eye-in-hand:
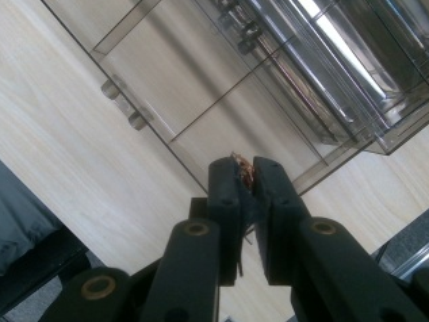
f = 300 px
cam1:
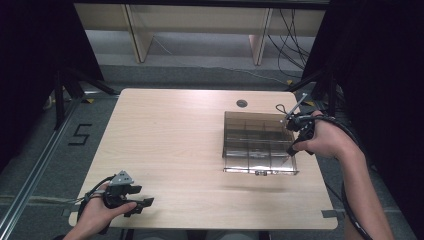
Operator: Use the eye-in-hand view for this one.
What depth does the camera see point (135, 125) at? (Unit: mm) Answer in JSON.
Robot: {"value_mm": 179}
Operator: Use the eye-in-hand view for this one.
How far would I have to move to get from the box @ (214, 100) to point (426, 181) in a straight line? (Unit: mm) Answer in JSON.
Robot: {"value_mm": 203}
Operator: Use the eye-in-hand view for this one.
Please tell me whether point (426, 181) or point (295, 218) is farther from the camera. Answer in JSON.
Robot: {"value": "point (426, 181)"}
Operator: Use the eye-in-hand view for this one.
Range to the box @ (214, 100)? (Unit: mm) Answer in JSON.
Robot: {"value_mm": 255}
